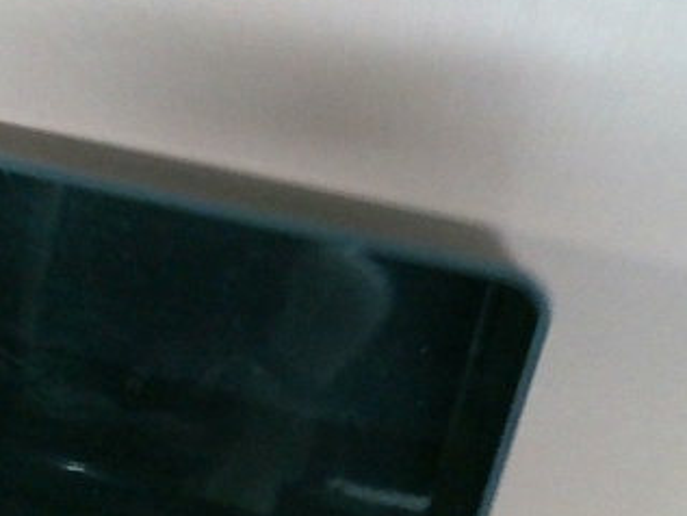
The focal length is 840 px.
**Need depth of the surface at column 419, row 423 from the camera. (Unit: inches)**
15.4 inches or so.

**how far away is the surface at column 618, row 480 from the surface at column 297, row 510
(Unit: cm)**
About 14.9 centimeters.

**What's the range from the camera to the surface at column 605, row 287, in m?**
It's roughly 0.362 meters from the lens.

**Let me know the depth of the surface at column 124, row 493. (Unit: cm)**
Roughly 42.4 centimeters.

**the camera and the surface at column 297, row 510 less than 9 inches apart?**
no

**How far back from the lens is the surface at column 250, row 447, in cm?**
About 40.6 centimeters from the camera.

